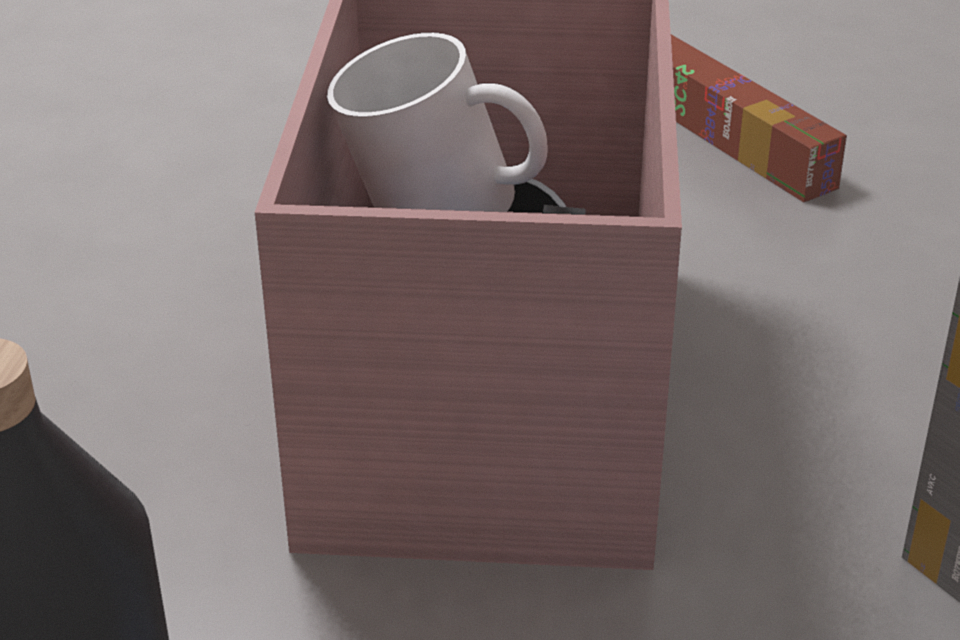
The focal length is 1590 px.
the box at (755, 125) camera depth	46.9 inches
the mug at (431, 130) camera depth	33.4 inches
the spot at (686, 23) camera depth	56.0 inches
the spot at (212, 589) camera depth	33.7 inches
the spot at (33, 85) camera depth	52.4 inches
